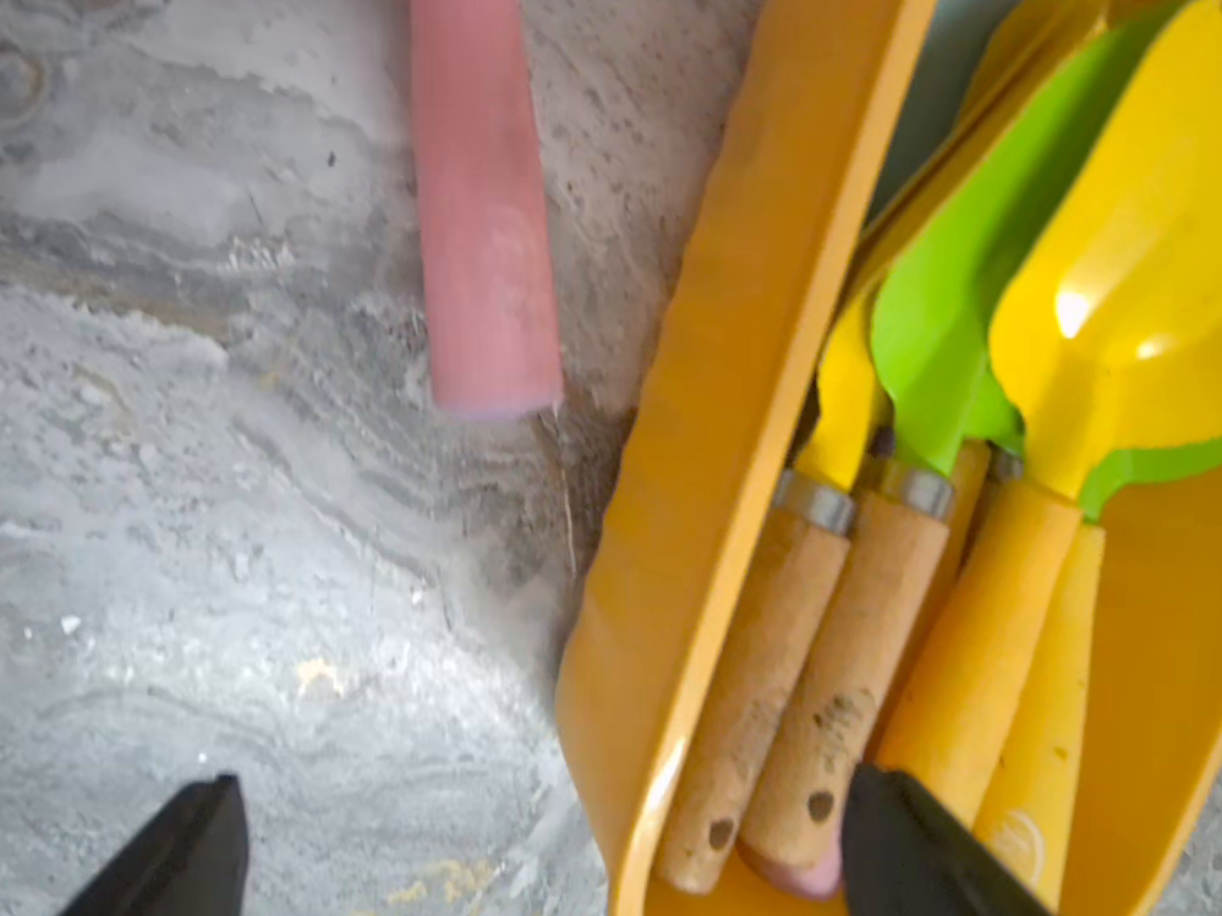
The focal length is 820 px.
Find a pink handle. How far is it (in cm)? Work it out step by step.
Position in the image: (497, 376)
Edge pixels: (412, 116), (532, 107)
Span in the image = sqrt((532 - 412)^2 + (116 - 107)^2) = 120 px
Actual span ≈ 2.1 cm
Distance from the camera = focal length * actual span / span in the image = 820 * 2.1 / 120 = 14.3 cm
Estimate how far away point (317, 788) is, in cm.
19.3
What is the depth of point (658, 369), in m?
0.184
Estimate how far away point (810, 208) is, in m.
0.140
